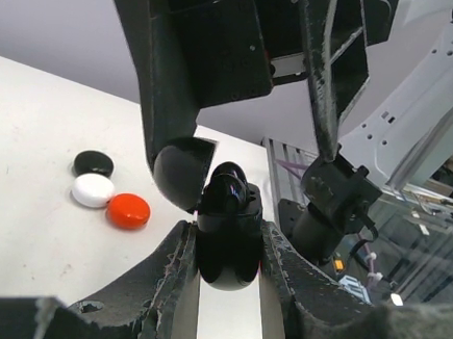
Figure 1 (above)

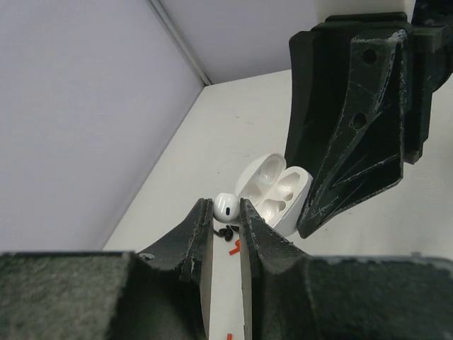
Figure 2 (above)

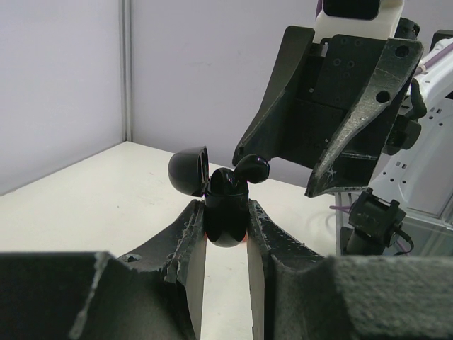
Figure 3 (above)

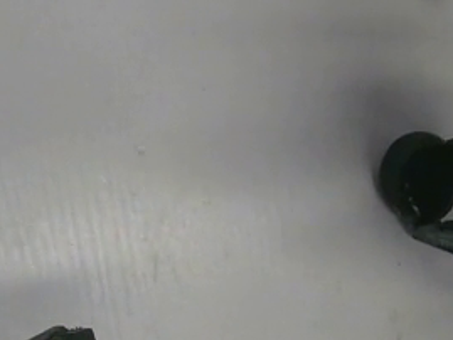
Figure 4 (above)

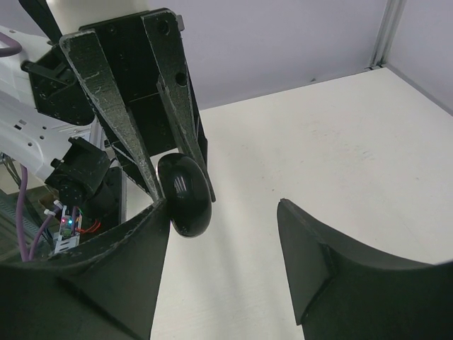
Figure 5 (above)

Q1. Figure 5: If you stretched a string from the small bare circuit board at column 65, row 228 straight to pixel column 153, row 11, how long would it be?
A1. 45.3 cm

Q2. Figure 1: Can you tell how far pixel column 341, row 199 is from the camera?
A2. 46.5 cm

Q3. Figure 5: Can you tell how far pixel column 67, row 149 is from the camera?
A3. 40.6 cm

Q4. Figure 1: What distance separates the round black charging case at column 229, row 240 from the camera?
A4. 12.0 cm

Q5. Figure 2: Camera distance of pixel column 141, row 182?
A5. 74.6 cm

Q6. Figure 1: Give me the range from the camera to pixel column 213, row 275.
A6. 12.5 cm

